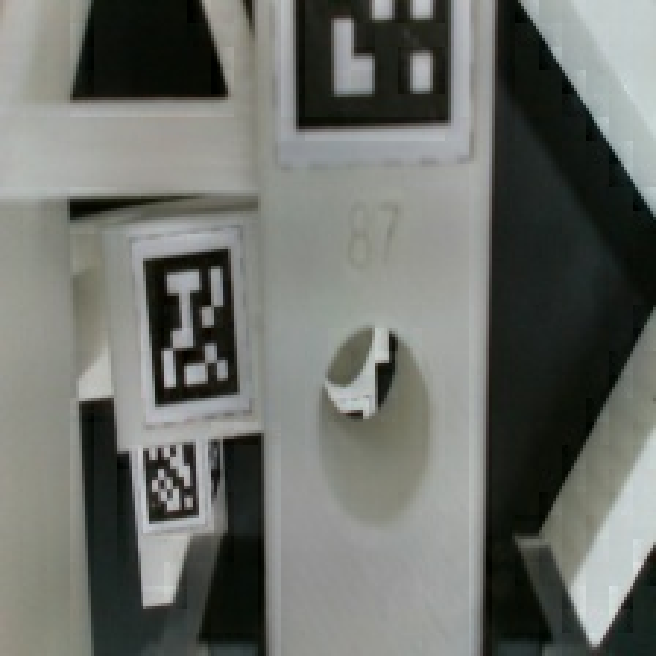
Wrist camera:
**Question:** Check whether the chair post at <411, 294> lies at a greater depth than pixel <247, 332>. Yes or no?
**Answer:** No.

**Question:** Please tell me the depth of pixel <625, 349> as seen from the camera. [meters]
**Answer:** About 0.209 meters.

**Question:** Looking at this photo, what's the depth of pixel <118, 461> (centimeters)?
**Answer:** About 21.1 centimeters.

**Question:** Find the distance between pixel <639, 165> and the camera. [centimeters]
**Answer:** About 19.0 centimeters.

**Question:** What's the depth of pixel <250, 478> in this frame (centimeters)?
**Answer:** About 21.5 centimeters.

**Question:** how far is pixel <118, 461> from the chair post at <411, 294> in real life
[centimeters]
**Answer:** About 18.5 centimeters.

